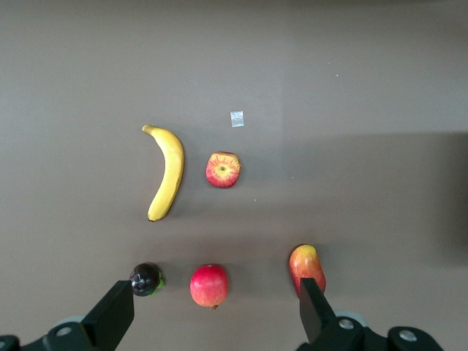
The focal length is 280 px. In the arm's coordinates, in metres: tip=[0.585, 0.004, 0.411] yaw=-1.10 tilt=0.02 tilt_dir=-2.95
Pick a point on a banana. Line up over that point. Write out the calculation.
Banana: at (166, 139)
Where the gripper would land: (232, 186)
Gap right in the picture ≈ -0.126 m
Gap up in the picture ≈ 0.099 m
Picture right, in the arm's axes = (cos(yaw), sin(yaw)) = (cos(-1.10), sin(-1.10)) = (0.454, -0.891)
Picture up, in the arm's axes = (-sin(yaw), cos(yaw)) = (0.891, 0.454)
Move = gap right × picture right + gap up × picture up = -0.126 × (0.454, -0.891) + 0.099 × (0.891, 0.454) = (0.031, 0.157) m
Target = tip + move = (0.585, 0.004) + (0.031, 0.157) = (0.616, 0.161) m
Length of the move = √(0.031² + 0.157²) = 0.160 m
Lined up before moving (within 0.02 m)? 0.160 ≥ 0.02, so no
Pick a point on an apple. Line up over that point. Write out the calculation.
Apple: at (304, 262)
Where the gripper would land: (232, 186)
Gap right in the picture ≈ 0.138 m
Gap up in the picture ≈ -0.146 m
Picture right, in the arm's axes = (cos(yaw), sin(yaw)) = (cos(-1.10), sin(-1.10)) = (0.454, -0.891)
Picture up, in the arm's axes = (-sin(yaw), cos(yaw)) = (0.891, 0.454)
Move = gap right × picture right + gap up × picture up = 0.138 × (0.454, -0.891) + (-0.146) × (0.891, 0.454) = (-0.067, -0.189) m
Target = tip + move = (0.585, 0.004) + (-0.067, -0.189) = (0.518, -0.185) m
Length of the move = √((-0.067)² + (-0.189)²) = 0.201 m
Lined up before moving (within 0.02 m)? 0.201 ≥ 0.02, so no
